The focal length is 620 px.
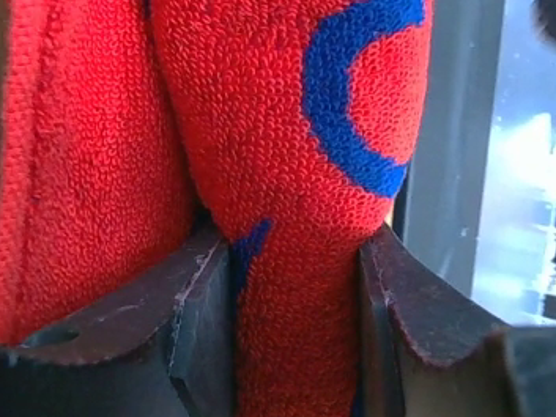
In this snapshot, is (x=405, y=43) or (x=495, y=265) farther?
(x=495, y=265)

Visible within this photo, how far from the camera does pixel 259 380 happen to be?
4.84 inches

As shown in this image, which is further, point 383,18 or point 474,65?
point 474,65

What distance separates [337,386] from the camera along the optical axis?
12.3 centimetres

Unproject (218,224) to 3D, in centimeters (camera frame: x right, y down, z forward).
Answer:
(-1.1, 0.3, 11.9)

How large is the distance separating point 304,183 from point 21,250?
0.151ft

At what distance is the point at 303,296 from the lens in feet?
0.382

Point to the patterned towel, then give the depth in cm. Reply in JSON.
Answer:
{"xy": [287, 79], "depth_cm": 10.1}

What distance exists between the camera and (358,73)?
102mm

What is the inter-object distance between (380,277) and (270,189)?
1.00 inches

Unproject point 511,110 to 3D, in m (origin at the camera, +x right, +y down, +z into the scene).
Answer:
(0.163, -0.068, 0.416)

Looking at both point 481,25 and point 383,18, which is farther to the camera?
point 481,25

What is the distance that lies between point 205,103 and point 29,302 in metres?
0.042

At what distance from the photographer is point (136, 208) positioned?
11.0 cm

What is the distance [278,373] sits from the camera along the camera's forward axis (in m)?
0.122

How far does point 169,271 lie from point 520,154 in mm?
434

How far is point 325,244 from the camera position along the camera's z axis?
0.113m

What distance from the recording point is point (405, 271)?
0.100 metres
